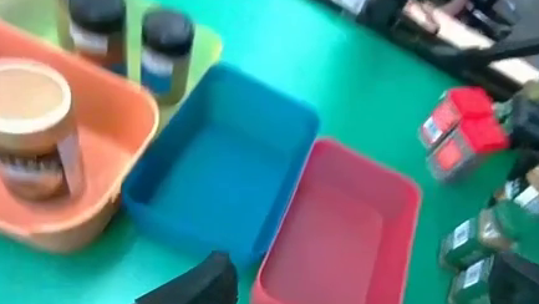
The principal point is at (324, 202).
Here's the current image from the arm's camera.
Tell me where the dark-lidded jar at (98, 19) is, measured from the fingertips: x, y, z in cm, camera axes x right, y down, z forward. (-20.0, -17.3, 22.6)
